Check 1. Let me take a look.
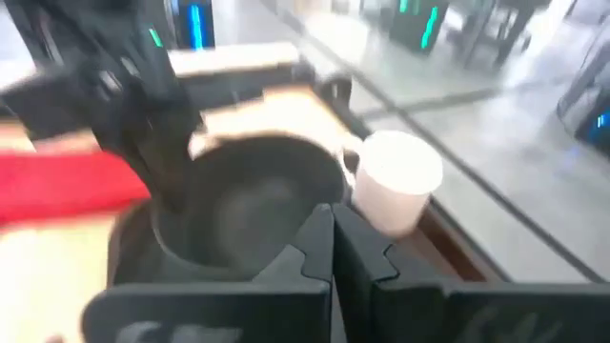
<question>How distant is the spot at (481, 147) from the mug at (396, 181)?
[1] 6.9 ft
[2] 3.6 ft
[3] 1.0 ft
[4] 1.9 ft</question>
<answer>[1]</answer>
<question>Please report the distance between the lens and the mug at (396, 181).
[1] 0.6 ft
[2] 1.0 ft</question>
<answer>[2]</answer>
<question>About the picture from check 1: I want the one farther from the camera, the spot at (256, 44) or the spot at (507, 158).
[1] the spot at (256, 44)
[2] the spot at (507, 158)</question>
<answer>[1]</answer>
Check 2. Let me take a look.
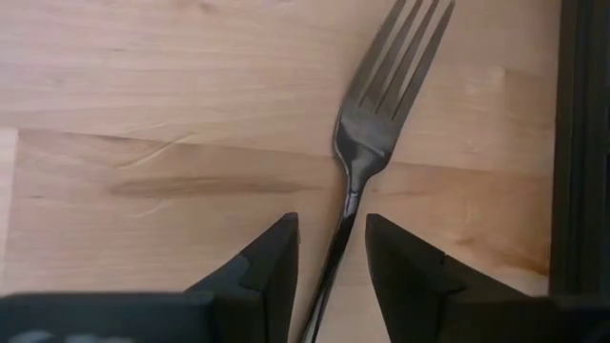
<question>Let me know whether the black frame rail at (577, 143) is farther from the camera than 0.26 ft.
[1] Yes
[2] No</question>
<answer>[1]</answer>
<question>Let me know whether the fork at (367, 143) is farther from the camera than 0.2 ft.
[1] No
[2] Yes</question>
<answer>[2]</answer>
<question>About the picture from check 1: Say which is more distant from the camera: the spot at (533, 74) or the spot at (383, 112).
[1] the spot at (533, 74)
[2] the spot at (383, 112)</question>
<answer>[1]</answer>
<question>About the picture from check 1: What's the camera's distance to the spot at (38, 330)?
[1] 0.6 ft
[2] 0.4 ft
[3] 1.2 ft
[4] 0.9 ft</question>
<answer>[4]</answer>
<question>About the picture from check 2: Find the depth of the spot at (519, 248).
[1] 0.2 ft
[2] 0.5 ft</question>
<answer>[2]</answer>
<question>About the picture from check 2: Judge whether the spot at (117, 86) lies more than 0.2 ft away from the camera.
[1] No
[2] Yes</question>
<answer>[2]</answer>
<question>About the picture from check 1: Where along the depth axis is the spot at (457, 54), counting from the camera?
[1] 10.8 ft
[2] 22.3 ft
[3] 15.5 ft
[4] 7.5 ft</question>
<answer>[1]</answer>
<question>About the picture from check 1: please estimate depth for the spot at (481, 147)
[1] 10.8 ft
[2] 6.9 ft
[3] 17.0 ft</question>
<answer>[2]</answer>
